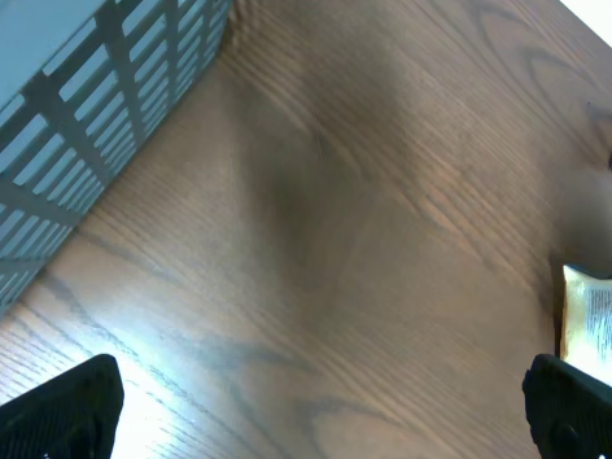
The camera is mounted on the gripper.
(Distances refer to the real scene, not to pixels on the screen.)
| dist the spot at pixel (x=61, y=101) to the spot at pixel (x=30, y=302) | 9.1 inches |
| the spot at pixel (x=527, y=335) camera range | 17.2 inches |
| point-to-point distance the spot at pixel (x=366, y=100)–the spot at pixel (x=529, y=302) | 10.9 inches |
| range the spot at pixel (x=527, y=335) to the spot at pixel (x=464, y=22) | 13.8 inches |
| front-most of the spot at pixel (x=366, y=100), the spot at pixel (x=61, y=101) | The spot at pixel (x=61, y=101) |
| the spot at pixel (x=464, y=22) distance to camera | 18.4 inches |
